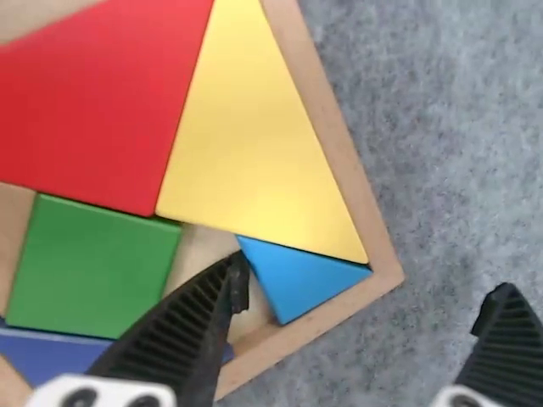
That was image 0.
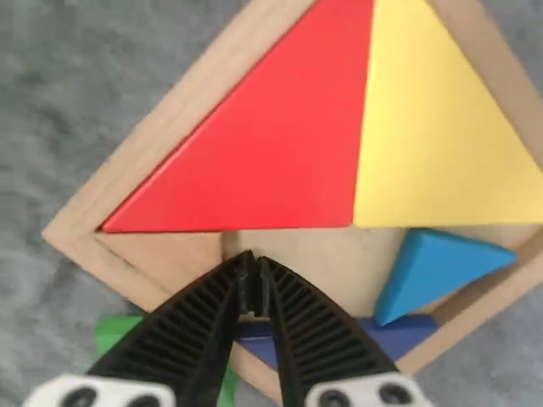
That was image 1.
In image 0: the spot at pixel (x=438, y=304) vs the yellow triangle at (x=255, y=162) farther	The spot at pixel (x=438, y=304).
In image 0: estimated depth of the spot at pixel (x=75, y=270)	11.0 cm.
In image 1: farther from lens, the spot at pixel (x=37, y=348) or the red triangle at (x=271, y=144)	The spot at pixel (x=37, y=348).
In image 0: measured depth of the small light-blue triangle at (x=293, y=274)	12.8 cm.
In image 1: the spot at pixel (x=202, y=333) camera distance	9.4 cm.
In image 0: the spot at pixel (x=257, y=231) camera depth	12.4 cm.
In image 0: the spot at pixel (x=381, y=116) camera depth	12.5 cm.
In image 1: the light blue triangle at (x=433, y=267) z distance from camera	14.0 cm.
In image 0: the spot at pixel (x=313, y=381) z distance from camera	13.6 cm.
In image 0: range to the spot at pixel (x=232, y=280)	11.8 cm.
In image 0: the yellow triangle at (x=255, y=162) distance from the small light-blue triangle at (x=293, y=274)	4.0 cm.
